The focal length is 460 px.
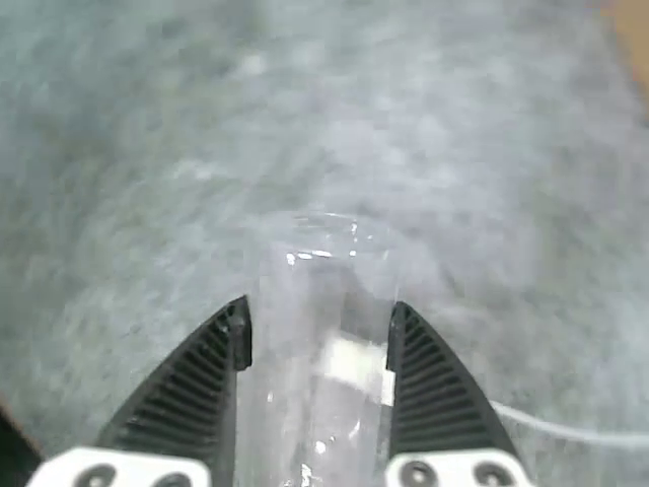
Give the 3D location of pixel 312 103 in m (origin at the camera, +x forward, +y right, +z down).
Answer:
(0.163, -0.008, -0.050)

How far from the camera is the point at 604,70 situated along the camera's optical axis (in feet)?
0.555

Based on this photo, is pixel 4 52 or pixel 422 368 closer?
pixel 422 368

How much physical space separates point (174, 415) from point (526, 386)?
0.486ft

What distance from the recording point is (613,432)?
192mm

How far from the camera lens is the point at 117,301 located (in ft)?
0.560

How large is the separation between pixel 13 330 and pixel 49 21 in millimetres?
110

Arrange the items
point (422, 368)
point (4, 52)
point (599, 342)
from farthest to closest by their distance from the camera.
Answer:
point (599, 342) → point (4, 52) → point (422, 368)

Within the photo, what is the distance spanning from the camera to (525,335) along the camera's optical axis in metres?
0.183

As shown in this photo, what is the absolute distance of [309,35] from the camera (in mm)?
159

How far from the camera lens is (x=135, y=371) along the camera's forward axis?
0.575 feet

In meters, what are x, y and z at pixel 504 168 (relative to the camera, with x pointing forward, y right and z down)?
(0.172, 0.064, -0.028)

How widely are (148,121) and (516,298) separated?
152 millimetres

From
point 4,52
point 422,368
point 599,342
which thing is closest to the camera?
point 422,368

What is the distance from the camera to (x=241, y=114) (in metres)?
0.162

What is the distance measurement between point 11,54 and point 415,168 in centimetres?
14.3

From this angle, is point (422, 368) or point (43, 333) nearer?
point (422, 368)

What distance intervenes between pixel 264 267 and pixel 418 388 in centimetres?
8.7

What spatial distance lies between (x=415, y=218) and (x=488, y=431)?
0.318 feet

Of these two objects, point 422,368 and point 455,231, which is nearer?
point 422,368

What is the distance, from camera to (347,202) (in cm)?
17.0

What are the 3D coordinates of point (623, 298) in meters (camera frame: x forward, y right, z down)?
(0.184, 0.115, 0.022)

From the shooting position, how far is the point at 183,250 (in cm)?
16.8
